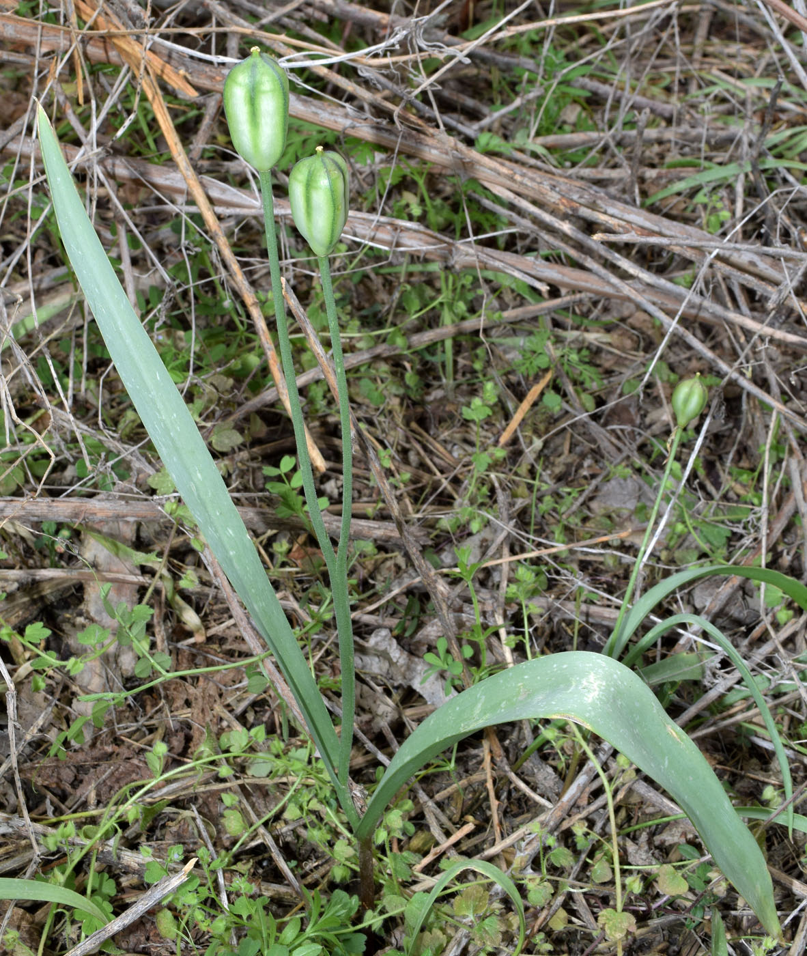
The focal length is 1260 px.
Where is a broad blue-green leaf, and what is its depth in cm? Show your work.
Position in the image: (177, 441)
Opposite edges: (38, 111), (334, 766)
Size in pixels = √((334 - 38)² + (766 - 111)²) = 719 px
Actual size ≈ 18.3 cm
Depth = focal length · actual size / size in pixels = 1260 · 18.3 / 719 = 32.1 cm
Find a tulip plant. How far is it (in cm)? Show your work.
Position in the image: (239, 557)
Opposite edges: (45, 116), (775, 932)
Size in pixels = √((775 - 45)² + (932 - 116)²) = 1095 px
Actual size ≈ 27.4 cm
Depth = focal length · actual size / size in pixels = 1260 · 27.4 / 1095 = 31.5 cm
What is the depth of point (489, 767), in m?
0.408
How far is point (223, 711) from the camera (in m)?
0.423
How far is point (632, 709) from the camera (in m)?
0.296
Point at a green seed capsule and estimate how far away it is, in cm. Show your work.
Position in the image: (257, 109)
Opposite edges: (253, 47), (261, 172)
Size in pixels = √((261 - 253)² + (172 - 47)²) = 125 px
Actual size ≈ 2.9 cm
Depth = focal length · actual size / size in pixels = 1260 · 2.9 / 125 = 29.2 cm
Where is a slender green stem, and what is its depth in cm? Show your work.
Position in the image: (313, 507)
Opposite edges: (265, 172), (356, 822)
Size in pixels = √((356 - 265)² + (822 - 172)²) = 656 px
Actual size ≈ 17.5 cm
Depth = focal length · actual size / size in pixels = 1260 · 17.5 / 656 = 33.6 cm
